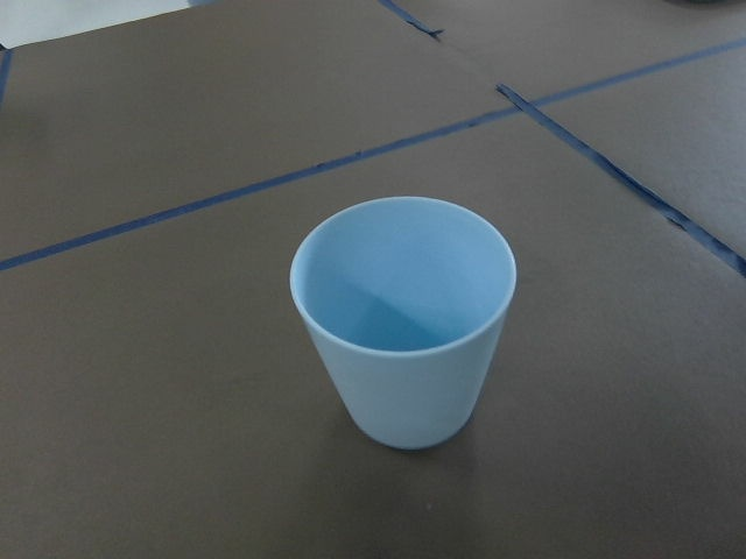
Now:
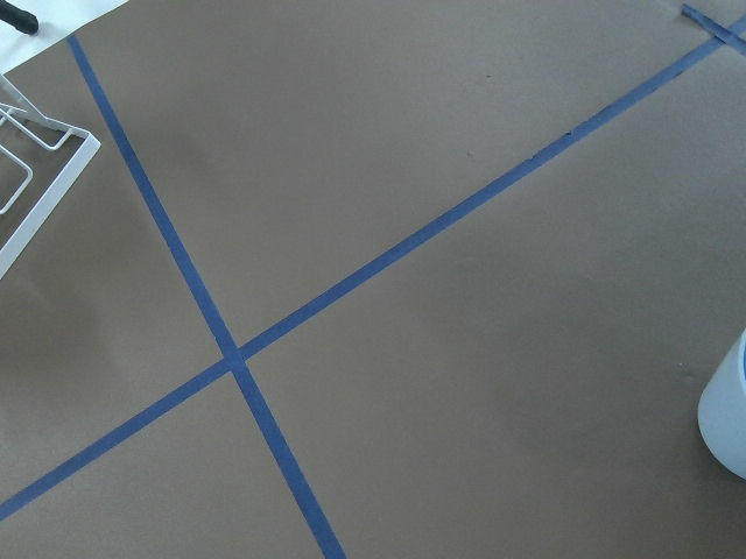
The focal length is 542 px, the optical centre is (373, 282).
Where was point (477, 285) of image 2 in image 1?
[213, 250]
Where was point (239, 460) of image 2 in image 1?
out of view
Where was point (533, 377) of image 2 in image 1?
[217, 330]
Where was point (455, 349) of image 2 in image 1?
[160, 298]
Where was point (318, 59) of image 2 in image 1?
[187, 85]
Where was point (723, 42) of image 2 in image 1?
[521, 110]
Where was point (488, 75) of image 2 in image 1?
[316, 109]
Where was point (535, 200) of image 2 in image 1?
[303, 195]
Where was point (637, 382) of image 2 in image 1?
[313, 347]
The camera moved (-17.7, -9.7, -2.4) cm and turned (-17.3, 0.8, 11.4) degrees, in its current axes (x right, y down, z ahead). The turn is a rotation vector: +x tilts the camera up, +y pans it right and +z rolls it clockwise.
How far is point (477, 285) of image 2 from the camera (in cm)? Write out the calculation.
In image 1: (213, 250)
Lens distortion: small
Without the rotation = (213, 250) rotated by (17.3, -0.8, -11.4) degrees = (175, 114)
Shift in x = 175 - 477 = -302 px
Pixels from centre = 175 - 373 = -198 px
Depth = (focal length · move right - pixels from centre · move ahead) / shift = (542 · (-17.7) - (-198) · (-2.4)) / (-302) = (-9593.4 - 475.2) / (-302) = -10068.6 / (-302) = 33.3 cm
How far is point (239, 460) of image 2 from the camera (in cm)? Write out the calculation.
In image 1: out of view, so can't triangulate
Estimated depth ≈ 31.5 cm
